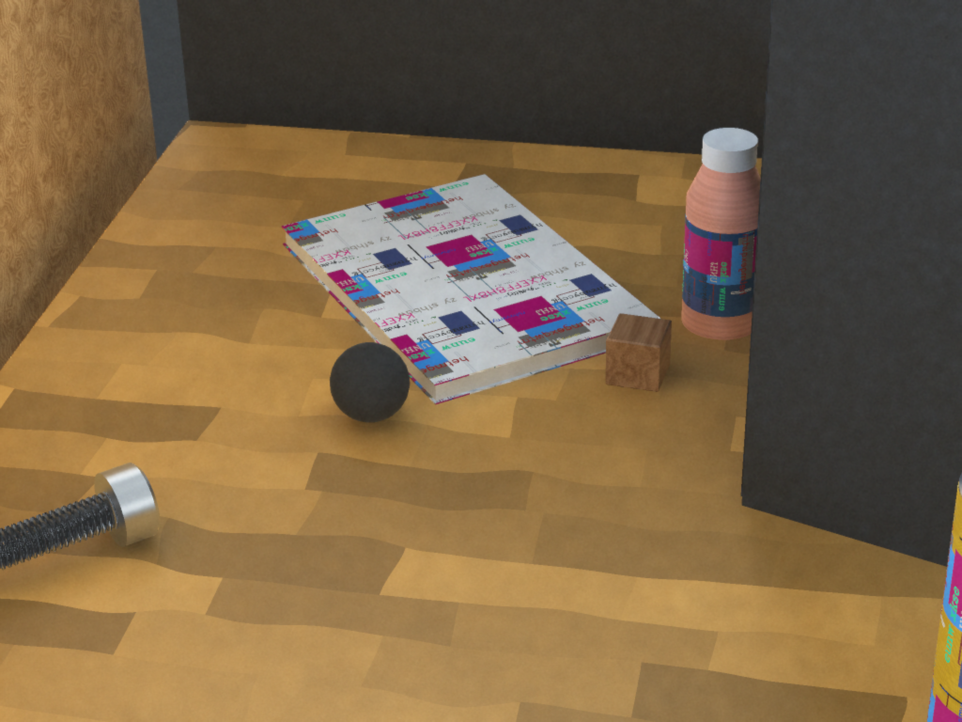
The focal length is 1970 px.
Query: Depth of the bottle at 721,237 from the viewer?
Result: 1.088 m.
Query: What is the depth value of the block at 638,352?
Result: 1.067 m.
Query: I need to know which of the ball at 369,382 and the spot at 247,142 is farther from the camera.
Result: The spot at 247,142.
Query: Give me the range from the camera to the book at 462,285.
Result: 1.155 m.
